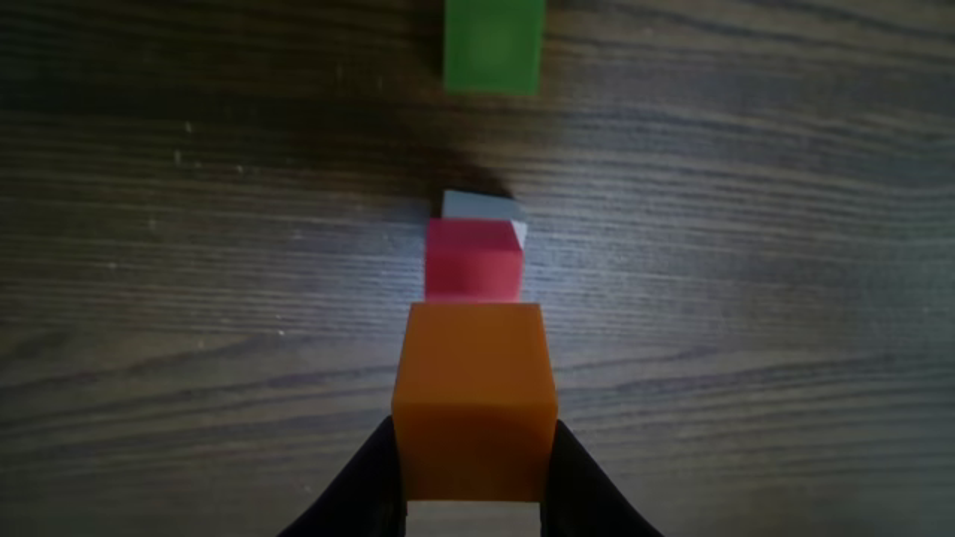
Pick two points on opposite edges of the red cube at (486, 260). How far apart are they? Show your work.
Real size ≈ 2.5 cm
Opposite edges: (426, 260), (523, 260)
Size in pixels = 523 − 426 = 97 px
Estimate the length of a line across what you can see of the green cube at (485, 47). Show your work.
Real size ≈ 2.6 cm
Opposite edges: (443, 47), (540, 47)
Size in pixels = 540 − 443 = 97 px
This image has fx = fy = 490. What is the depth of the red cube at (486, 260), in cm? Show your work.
Depth = focal length × real size ÷ size in pixels = 490 × 2.5 ÷ 97 = 12.6 cm
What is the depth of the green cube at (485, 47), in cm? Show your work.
Depth = focal length × real size ÷ size in pixels = 490 × 2.6 ÷ 97 = 13.1 cm
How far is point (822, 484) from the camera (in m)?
0.233
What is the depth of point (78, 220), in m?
0.168
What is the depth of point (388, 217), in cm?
17.2
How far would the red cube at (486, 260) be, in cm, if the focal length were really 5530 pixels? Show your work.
Depth = focal length × real size ÷ size in pixels = 5530 × 2.5 ÷ 97 = 142.5 cm
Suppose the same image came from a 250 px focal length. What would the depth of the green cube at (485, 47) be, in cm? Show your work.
Depth = focal length × real size ÷ size in pixels = 250 × 2.6 ÷ 97 = 6.7 cm
